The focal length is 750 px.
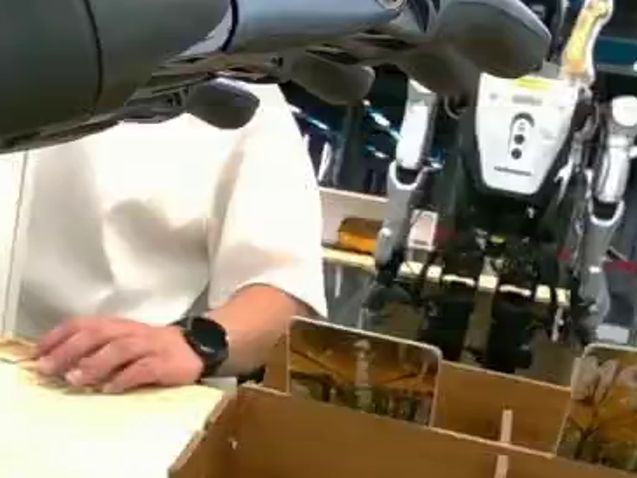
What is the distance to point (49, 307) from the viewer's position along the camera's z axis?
734 mm

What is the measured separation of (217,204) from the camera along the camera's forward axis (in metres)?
0.766

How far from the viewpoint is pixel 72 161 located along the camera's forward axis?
73.4cm

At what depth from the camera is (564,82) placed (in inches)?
66.77

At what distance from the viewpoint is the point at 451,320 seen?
6.554ft

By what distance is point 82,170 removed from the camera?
2.411 feet

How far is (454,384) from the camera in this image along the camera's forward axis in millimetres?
251

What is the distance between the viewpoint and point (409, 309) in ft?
6.610
